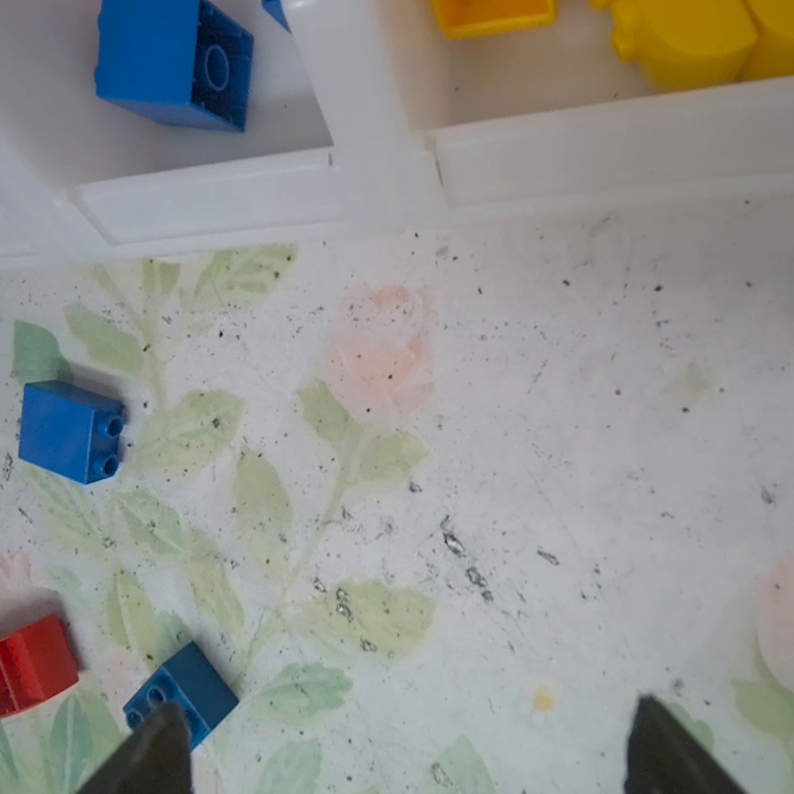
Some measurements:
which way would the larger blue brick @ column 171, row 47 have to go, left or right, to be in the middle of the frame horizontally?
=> Right
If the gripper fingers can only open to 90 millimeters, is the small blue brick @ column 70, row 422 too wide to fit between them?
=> No
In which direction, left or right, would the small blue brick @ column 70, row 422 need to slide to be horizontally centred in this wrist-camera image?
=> Right
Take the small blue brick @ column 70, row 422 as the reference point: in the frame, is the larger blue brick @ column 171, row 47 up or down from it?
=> Up
